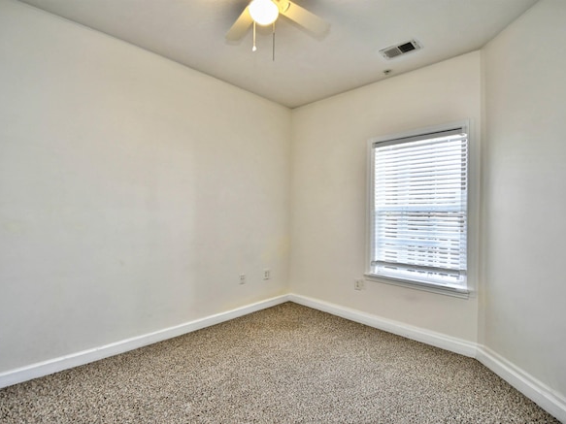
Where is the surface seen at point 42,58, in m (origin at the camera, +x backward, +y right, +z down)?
(-2.16, -1.74, -1.11)

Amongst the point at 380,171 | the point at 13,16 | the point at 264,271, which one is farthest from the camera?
the point at 264,271

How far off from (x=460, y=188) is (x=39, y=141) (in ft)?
11.0

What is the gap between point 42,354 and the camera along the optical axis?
2161 mm

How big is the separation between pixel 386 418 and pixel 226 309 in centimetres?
202

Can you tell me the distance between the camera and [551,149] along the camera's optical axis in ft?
5.89

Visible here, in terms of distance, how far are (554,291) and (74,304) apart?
336 centimetres

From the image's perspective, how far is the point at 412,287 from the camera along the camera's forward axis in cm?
281

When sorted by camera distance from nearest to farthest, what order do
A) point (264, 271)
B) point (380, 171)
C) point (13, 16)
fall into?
point (13, 16) → point (380, 171) → point (264, 271)

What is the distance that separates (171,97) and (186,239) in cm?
138

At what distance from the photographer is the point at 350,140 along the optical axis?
335 cm

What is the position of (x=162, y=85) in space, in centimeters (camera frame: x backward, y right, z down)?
(-276, -112, -118)

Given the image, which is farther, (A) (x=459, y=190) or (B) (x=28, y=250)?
(A) (x=459, y=190)

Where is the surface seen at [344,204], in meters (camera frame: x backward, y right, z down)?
(-3.41, 0.73, -0.09)

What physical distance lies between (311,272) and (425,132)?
2.10m

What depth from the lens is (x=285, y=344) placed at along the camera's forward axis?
2.67m

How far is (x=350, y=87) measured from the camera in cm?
329

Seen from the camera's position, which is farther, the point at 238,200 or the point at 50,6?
the point at 238,200

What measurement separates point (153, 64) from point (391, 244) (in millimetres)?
2874

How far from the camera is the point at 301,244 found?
3855mm

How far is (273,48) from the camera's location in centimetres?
256

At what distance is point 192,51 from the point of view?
2659 millimetres
